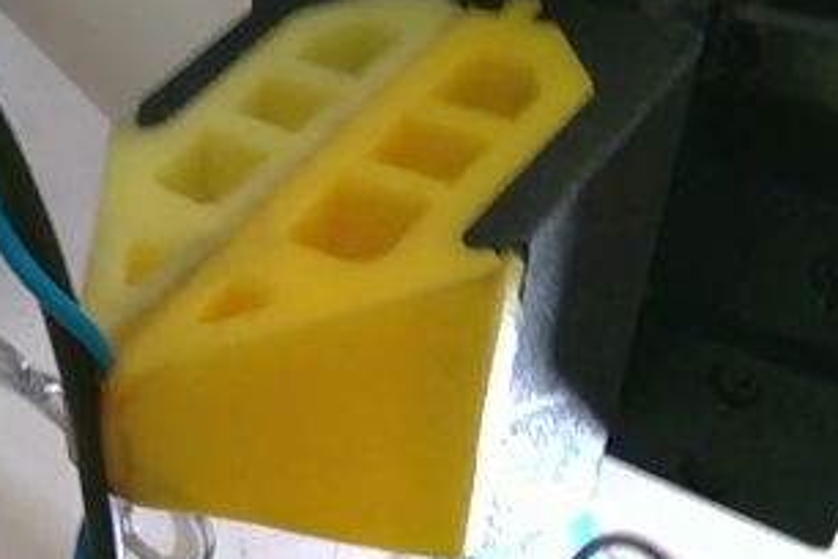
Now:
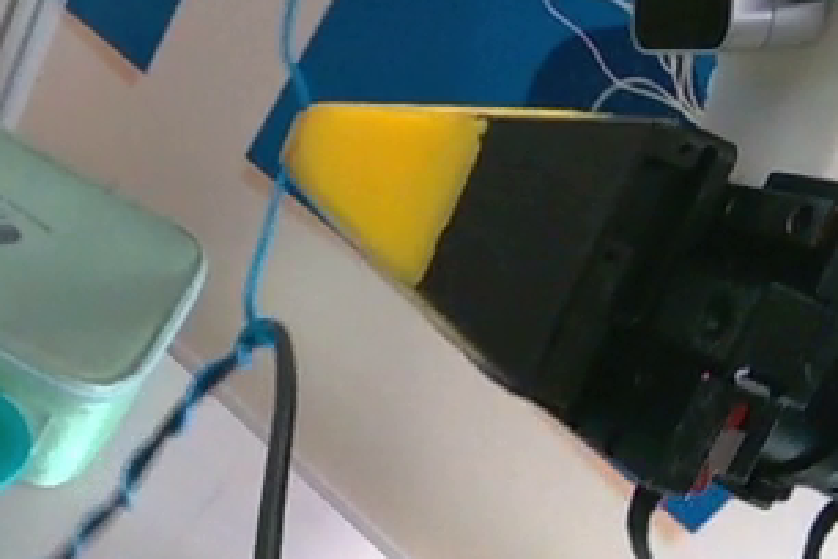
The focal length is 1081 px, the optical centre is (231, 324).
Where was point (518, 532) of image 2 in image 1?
hidden
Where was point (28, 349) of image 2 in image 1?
out of view
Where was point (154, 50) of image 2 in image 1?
out of view
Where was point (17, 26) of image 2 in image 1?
out of view
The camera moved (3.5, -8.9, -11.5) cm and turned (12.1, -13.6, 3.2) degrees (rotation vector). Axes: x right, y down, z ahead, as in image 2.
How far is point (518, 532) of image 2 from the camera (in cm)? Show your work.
Match in image 1: hidden, so can't triangulate
Depth by eye ≈ 77.9 cm
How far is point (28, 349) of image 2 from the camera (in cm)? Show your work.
Match in image 1: out of view, so can't triangulate
Depth by eye ≈ 60.4 cm
